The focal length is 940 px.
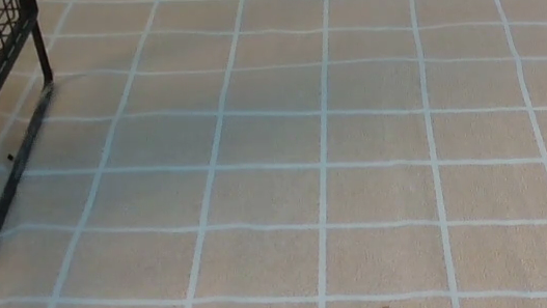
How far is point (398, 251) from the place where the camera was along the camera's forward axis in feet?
1.217

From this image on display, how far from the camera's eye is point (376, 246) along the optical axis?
0.374 meters

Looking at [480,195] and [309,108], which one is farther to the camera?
[309,108]

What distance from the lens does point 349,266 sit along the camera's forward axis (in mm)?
366

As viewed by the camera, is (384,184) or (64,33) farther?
(64,33)

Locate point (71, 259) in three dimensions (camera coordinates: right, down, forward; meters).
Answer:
(-0.080, 0.042, 0.380)

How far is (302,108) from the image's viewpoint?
45.3cm

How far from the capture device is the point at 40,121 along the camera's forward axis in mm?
456

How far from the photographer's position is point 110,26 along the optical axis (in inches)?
20.69

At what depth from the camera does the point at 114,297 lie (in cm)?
36.1

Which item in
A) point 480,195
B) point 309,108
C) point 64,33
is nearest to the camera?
point 480,195

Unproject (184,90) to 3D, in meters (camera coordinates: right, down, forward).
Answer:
(-0.044, -0.032, 0.471)

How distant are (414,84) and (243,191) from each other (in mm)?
113

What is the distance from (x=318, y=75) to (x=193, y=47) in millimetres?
73

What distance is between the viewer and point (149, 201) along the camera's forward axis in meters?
0.404

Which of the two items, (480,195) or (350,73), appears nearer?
(480,195)

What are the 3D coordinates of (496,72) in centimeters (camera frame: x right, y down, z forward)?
(11.3, -4.1, 46.8)

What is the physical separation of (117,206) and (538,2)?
0.267 meters

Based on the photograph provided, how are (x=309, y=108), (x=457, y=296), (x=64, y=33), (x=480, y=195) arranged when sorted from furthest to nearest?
(x=64, y=33), (x=309, y=108), (x=480, y=195), (x=457, y=296)

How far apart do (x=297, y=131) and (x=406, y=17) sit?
0.119 m

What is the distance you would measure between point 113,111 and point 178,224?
9.2cm

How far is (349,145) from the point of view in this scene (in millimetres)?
427

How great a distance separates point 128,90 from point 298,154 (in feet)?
0.334
